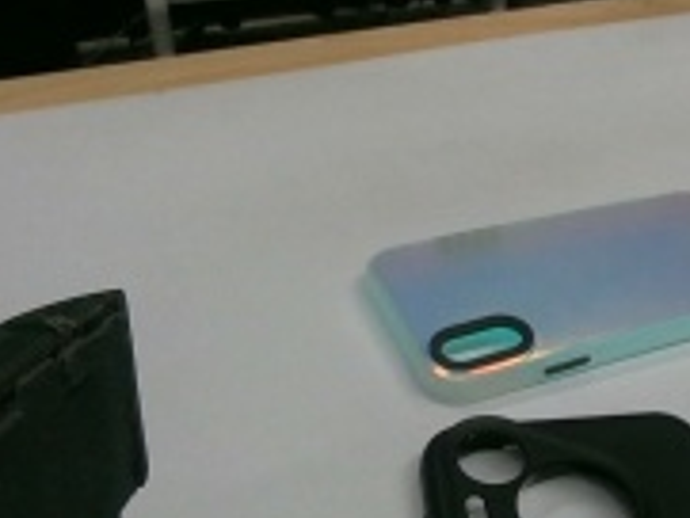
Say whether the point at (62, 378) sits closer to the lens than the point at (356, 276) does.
yes
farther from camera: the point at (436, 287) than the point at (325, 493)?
yes
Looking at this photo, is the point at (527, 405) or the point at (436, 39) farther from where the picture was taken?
the point at (436, 39)
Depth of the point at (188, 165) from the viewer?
It's about 372 mm away.
